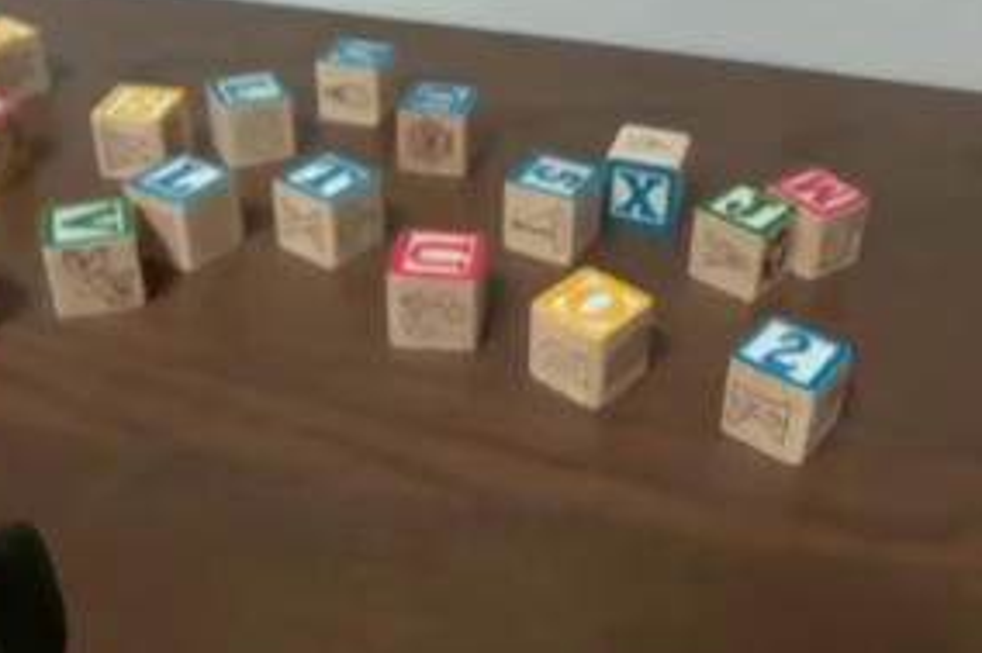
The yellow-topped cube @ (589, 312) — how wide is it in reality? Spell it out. Four centimetres.
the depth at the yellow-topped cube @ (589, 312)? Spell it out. Thirty-six centimetres.
